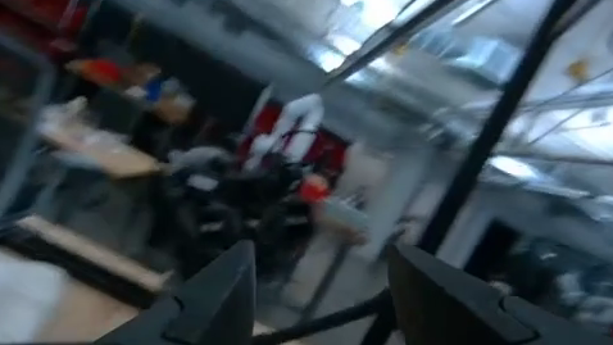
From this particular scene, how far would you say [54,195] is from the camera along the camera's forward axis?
1.922 m

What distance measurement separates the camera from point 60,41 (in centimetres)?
443.5

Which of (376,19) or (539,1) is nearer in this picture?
(539,1)

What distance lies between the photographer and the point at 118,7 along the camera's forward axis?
458.6 cm

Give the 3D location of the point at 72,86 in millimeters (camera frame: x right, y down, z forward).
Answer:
(-2311, -847, 4000)

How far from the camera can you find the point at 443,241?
2.571ft

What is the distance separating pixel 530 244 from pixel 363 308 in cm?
431.3

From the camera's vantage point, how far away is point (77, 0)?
4491 millimetres

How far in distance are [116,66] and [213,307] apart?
4.864 meters

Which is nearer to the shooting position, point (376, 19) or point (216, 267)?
point (216, 267)

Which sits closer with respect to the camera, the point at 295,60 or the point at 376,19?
the point at 376,19

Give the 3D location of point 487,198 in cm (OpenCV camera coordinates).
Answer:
(194.6, 28.2, 455.4)

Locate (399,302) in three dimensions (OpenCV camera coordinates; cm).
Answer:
(2.2, 3.1, 9.9)

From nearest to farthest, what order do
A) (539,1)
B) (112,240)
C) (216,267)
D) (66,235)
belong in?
(216,267), (66,235), (112,240), (539,1)

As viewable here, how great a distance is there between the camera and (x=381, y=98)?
4.769 metres

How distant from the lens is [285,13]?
4.389 m

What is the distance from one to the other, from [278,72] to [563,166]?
3250 millimetres

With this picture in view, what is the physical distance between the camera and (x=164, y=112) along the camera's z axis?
4123mm

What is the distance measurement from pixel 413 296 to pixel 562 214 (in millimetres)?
5281

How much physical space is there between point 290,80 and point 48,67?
3.472 m

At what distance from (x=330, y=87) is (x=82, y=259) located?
13.581ft

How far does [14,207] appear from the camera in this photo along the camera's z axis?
65.18 inches

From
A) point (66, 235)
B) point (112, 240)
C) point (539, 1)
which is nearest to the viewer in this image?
point (66, 235)
